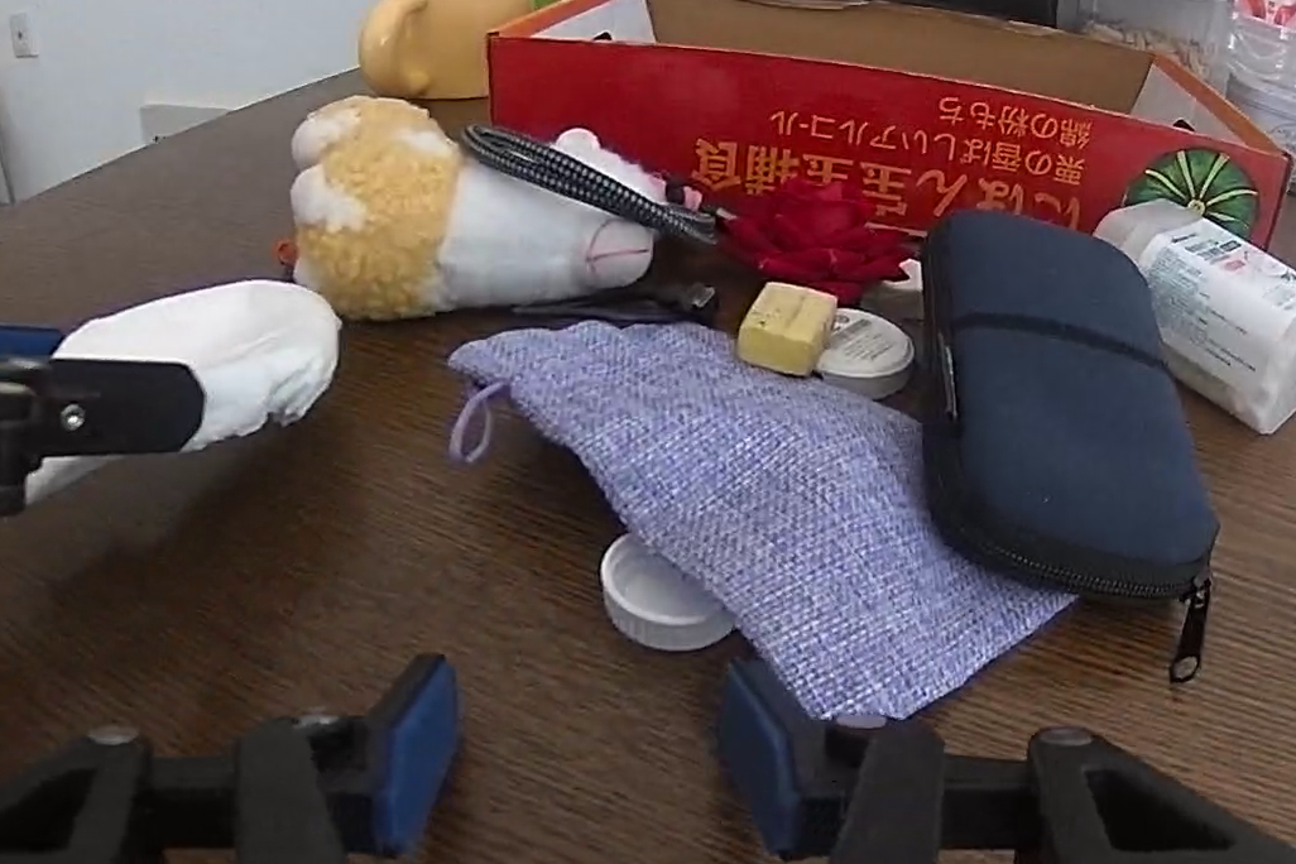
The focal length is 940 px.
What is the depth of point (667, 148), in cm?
35.9
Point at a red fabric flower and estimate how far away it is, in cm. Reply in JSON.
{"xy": [819, 231], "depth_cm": 29.0}
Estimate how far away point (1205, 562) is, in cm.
17.6
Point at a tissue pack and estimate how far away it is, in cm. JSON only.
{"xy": [1222, 313], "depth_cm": 24.1}
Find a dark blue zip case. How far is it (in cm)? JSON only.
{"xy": [1045, 403], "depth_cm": 20.0}
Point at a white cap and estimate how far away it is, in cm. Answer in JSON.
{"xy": [661, 577], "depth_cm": 18.9}
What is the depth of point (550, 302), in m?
0.30
